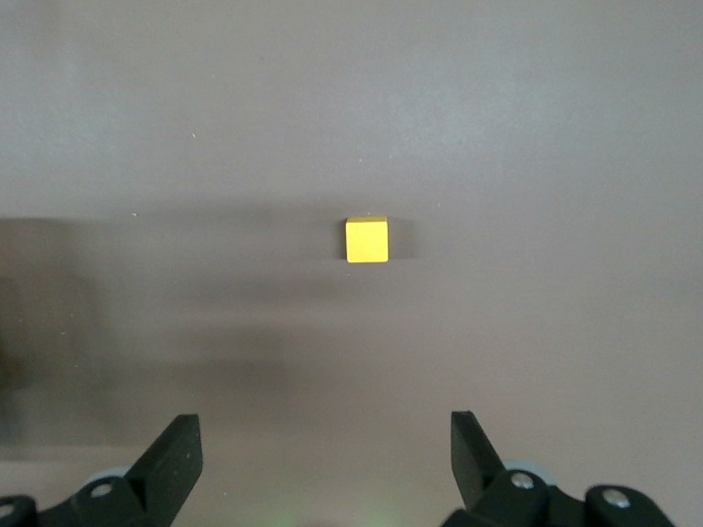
<question>what depth is the block at
Tell me briefly. (Use 'None' if it's out of view.)</question>
<answer>52 centimeters or so.</answer>
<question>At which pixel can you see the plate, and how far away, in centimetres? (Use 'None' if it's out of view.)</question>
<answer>None</answer>
<question>camera to the surface at 202,426 distance pls
Tell me briefly.</question>
<answer>Around 64 centimeters.</answer>
